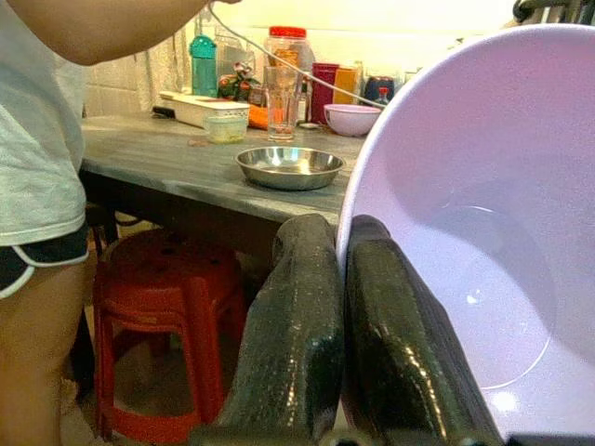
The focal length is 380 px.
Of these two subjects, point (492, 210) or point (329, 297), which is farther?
point (492, 210)

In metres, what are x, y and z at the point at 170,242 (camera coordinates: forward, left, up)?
(0.916, 0.308, -0.059)

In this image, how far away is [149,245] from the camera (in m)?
0.90

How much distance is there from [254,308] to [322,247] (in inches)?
0.71

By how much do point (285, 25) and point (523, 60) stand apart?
46.33 inches

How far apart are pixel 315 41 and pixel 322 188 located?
0.74 meters

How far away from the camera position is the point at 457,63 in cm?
8.4

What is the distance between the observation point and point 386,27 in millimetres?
1009

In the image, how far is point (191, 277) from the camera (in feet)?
2.64

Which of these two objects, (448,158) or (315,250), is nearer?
(315,250)

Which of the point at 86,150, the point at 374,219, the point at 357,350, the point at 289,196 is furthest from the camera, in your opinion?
the point at 86,150

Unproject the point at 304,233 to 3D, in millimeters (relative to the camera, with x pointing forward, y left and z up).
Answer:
(77, -1, -3)

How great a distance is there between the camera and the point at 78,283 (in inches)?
25.05

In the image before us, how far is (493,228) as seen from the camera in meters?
0.13

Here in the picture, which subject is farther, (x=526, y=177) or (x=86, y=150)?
(x=86, y=150)

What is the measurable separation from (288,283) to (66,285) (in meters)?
0.66

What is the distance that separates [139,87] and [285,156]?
99.6 centimetres

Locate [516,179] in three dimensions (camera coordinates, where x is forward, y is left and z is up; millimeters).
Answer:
(128, -74, 13)

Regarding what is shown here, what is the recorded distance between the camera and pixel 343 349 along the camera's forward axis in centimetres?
5.9

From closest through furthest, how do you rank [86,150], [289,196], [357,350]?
[357,350] < [289,196] < [86,150]

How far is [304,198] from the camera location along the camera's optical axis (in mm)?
499

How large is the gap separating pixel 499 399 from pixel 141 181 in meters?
0.54

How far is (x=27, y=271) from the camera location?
0.51m
